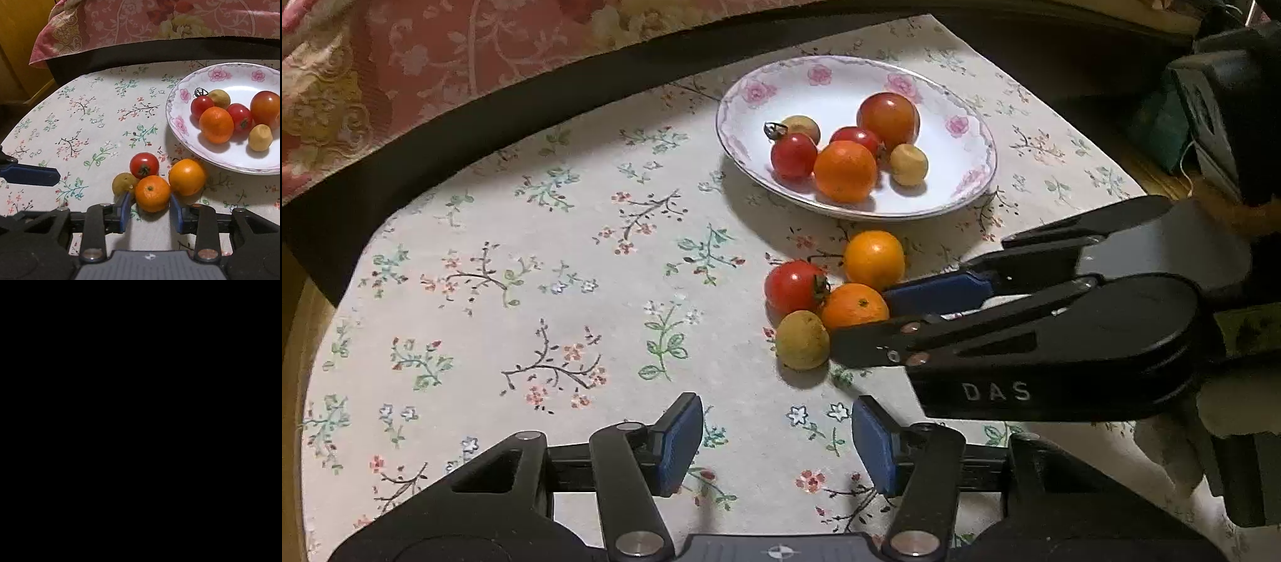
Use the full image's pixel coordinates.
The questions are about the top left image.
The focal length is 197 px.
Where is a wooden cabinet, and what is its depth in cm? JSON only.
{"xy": [3, 46], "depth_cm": 52.1}
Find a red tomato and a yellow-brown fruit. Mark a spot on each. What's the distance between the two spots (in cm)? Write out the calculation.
Red tomato: pixel (144, 165), depth ≈ 17.8 cm
Yellow-brown fruit: pixel (123, 184), depth ≈ 17.3 cm
Difference across the image ≈ 2.5 cm
Depth difference = 17.8 − 17.3 = 0.5 cm
Straight-line distance = √(difference across the image² + depth difference²) = √(2.5² + 0.5²) = 2.5 cm
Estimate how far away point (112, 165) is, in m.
0.218
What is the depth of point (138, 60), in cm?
34.8
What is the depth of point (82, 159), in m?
0.233
